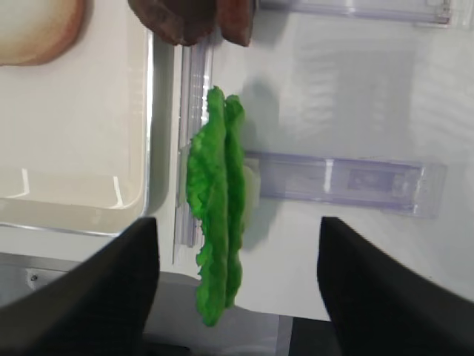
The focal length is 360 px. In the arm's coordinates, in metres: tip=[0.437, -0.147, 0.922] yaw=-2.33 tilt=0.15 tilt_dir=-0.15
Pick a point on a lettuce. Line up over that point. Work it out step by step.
Lettuce: pixel (218, 201)
Where the gripper would land: (246, 193)
Offset right in the image ≈ -0.010 m
Offset up in the image ≈ 0.006 m (measured in the arm's xy plane; from this camera angle, the point appears below the landing spot)
Image right, in the arm's axes = (cos(yaw), sin(yaw)) = (cos(-2.33), sin(-2.33)) = (-0.688, -0.725)
Image up, in the arm's axes = (-sin(yaw), cos(yaw)) = (0.725, -0.688)
Move = offset right * image right + offset up * image up = -0.010 * (-0.688, -0.725) + 0.006 * (0.725, -0.688) = (0.011, 0.003) m
New position = tip + move = (0.437, -0.147) + (0.011, 0.003) = (0.448, -0.144) m
Length of the move = sqrt(0.011^2 + 0.003^2) = 0.011 m
Lined up before the move (within 0.02 m)? 0.011 < 0.02, so yes
